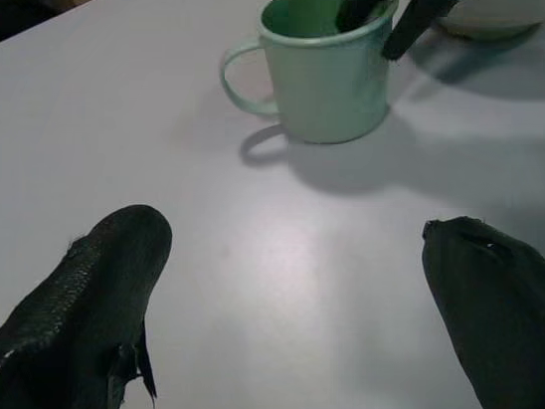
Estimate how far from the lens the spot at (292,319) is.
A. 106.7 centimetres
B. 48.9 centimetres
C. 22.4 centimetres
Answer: C
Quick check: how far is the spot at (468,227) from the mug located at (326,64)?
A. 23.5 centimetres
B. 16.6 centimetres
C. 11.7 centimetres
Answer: B
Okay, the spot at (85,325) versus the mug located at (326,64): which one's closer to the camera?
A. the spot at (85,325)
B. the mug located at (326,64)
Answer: A
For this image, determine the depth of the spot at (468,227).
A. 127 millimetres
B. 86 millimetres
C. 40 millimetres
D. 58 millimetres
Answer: B
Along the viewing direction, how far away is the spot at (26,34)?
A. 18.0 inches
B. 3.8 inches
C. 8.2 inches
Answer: A
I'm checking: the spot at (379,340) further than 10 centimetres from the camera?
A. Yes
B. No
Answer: A
